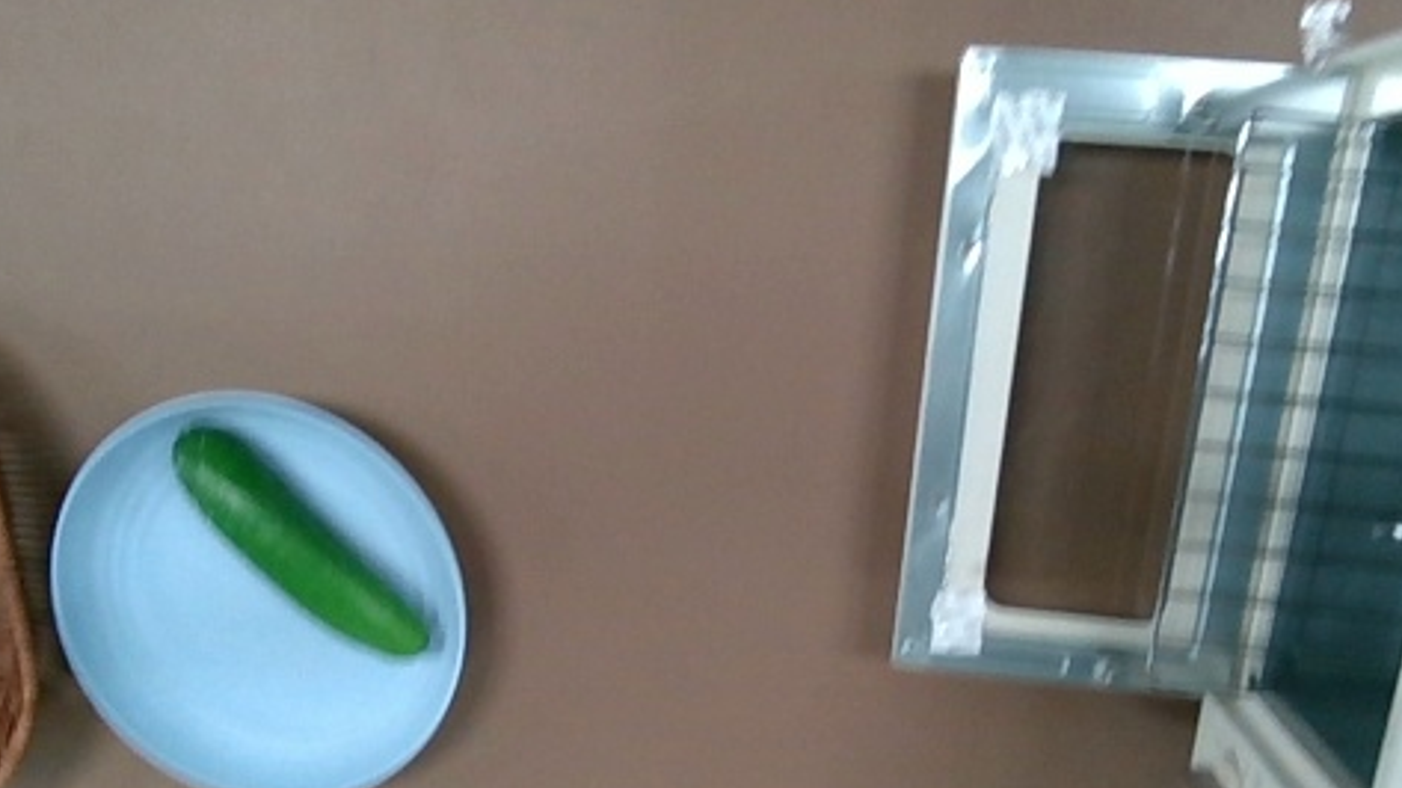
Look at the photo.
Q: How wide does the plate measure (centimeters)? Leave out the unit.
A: 22.8
